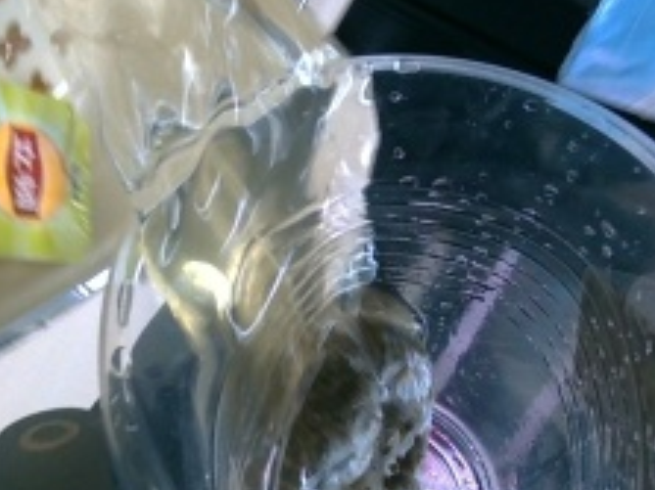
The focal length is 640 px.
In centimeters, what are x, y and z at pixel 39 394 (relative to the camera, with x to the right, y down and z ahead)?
(-17.8, 9.3, 40.0)

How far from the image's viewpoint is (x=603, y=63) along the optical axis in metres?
0.182

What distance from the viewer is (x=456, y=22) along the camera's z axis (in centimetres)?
162.1

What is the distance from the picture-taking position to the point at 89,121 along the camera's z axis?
0.116m

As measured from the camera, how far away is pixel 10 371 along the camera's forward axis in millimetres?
357

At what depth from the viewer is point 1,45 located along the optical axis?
106mm

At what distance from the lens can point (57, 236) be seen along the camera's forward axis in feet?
0.327

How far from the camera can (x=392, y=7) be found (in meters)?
1.724

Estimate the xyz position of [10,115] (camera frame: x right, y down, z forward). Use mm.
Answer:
(-53, -21, 110)

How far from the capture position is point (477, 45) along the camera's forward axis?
162.8 centimetres

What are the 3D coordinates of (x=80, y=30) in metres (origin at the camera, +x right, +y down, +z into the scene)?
(-0.044, -0.039, 0.119)

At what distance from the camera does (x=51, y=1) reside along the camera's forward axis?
0.111m
